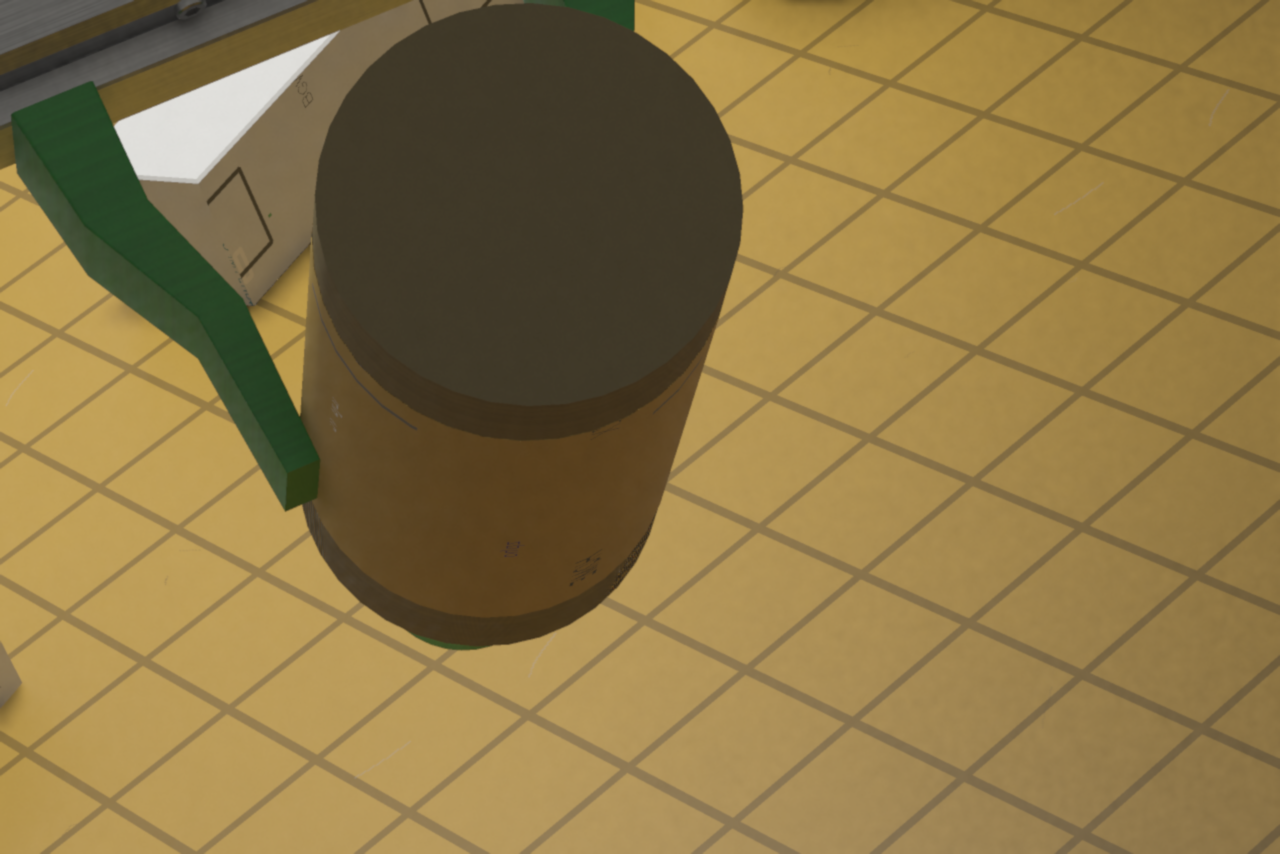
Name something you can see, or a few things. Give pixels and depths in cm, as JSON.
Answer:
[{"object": "bottle", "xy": [509, 316], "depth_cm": 62.4}]

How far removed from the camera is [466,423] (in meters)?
0.631

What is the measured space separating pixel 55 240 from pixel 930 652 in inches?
13.82

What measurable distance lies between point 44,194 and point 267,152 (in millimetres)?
473

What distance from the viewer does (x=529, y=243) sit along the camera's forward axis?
0.627 metres

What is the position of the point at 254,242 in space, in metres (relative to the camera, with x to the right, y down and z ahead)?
(-0.097, -0.046, 1.189)

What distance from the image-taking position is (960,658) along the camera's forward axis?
98.7 cm

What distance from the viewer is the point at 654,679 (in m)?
1.015

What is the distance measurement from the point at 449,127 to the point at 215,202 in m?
0.550

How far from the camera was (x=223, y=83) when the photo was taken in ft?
3.953

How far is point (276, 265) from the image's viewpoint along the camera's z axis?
1196mm

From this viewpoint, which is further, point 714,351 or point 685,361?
point 714,351

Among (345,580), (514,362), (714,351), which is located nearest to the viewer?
(514,362)

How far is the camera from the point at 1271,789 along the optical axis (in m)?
0.923

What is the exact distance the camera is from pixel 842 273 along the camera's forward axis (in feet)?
3.665

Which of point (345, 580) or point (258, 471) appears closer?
point (345, 580)

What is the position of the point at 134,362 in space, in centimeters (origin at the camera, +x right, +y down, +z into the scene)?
(-12.7, -1.6, 118.9)

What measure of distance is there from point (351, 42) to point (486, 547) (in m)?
0.545
